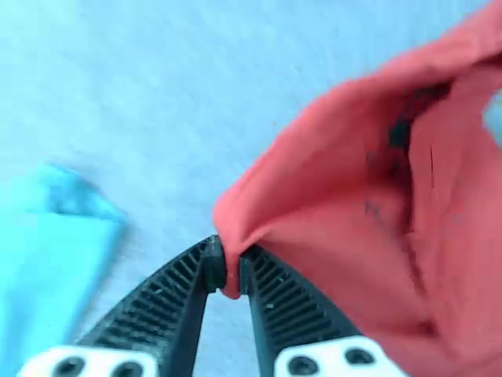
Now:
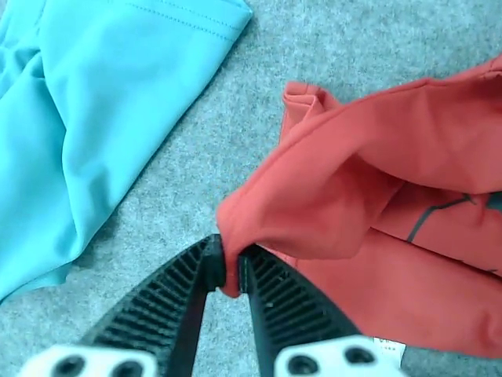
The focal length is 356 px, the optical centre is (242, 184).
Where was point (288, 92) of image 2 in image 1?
hidden
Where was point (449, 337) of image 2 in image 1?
out of view
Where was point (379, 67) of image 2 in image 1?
hidden
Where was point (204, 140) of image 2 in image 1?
hidden
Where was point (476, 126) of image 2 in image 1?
hidden
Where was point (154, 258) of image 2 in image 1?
out of view
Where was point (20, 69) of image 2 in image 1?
out of view
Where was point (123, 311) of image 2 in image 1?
on the gripper
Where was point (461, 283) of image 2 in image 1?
out of view
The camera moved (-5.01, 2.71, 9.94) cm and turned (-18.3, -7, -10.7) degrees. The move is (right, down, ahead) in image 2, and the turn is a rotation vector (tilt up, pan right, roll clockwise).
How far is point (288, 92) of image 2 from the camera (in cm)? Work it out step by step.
In image 1: hidden, so can't triangulate
Depth by eye ≈ 20.1 cm
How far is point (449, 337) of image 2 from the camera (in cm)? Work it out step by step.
In image 1: out of view, so can't triangulate
Depth by eye ≈ 17.1 cm
